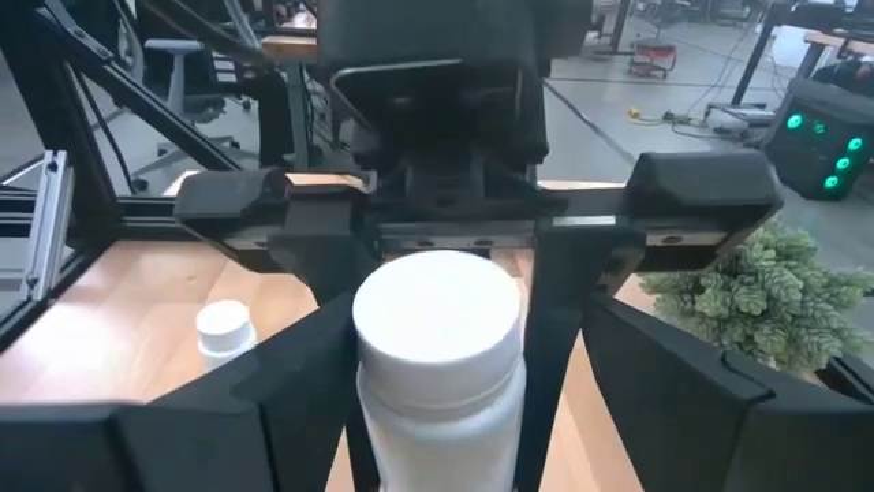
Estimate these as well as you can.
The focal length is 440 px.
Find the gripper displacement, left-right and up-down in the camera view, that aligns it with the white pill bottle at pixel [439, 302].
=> left by 10 mm and up by 12 mm
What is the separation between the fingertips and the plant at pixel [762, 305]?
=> 291 mm
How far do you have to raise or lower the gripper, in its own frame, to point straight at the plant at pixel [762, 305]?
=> down by 88 mm
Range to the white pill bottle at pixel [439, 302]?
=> 93 mm
